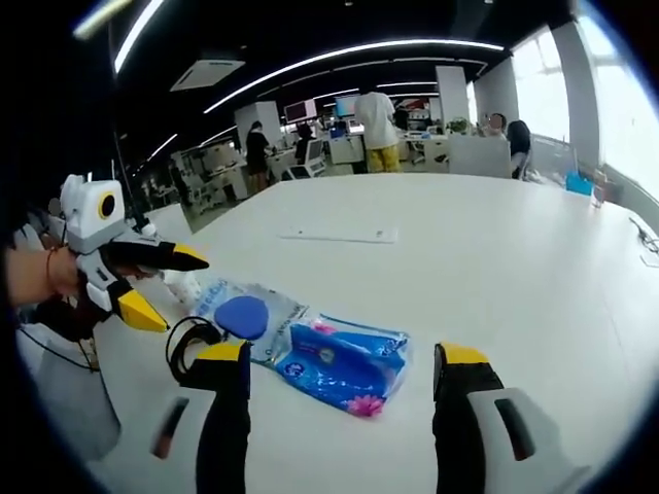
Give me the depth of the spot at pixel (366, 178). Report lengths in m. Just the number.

0.91

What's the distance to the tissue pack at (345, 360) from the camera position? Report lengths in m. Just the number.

0.21

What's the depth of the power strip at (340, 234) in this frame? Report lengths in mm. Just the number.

505

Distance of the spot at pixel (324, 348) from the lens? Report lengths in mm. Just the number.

227

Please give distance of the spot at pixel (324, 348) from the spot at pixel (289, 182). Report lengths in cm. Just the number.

104

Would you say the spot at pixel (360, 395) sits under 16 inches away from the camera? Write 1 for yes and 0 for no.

1

